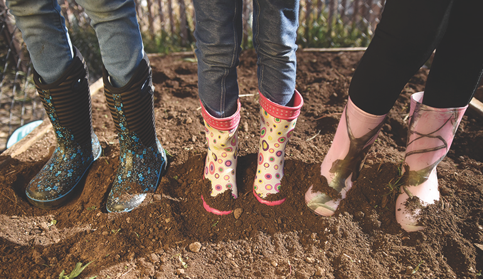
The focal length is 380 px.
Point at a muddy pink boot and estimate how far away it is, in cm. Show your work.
Pixel: (424, 157)
Edges: (407, 230), (436, 108)
Size in the image = √((436 − 407)² + (230 − 108)²) = 125 px
Physical size ≈ 22.3 cm
Depth = focal length × physical size / size in the image = 380 × 22.3 / 125 = 67.8 cm
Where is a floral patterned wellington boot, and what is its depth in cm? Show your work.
Pixel: (67, 135)
Edges: (54, 207), (77, 49)
Size in the image = √((77 − 54)² + (207 − 49)²) = 160 px
Physical size ≈ 32.6 cm
Depth = focal length × physical size / size in the image = 380 × 32.6 / 160 = 77.4 cm
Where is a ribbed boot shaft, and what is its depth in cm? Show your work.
Pixel: (69, 100)
Edges: (75, 49), (76, 142)
Size in the image = √((76 − 75)² + (142 − 49)²) = 93 px
Physical size ≈ 18.4 cm
Depth = focal length × physical size / size in the image = 380 × 18.4 / 93 = 75.2 cm
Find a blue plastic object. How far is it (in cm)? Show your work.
Pixel: (22, 132)
Edges: (7, 143), (42, 120)
Size in the image = √((42 − 7)² + (143 − 120)²) = 42 px
Physical size ≈ 11.5 cm
Depth = focal length × physical size / size in the image = 380 × 11.5 / 42 = 104.0 cm
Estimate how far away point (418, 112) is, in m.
0.66
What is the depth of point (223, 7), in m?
0.57
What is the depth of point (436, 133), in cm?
64.7
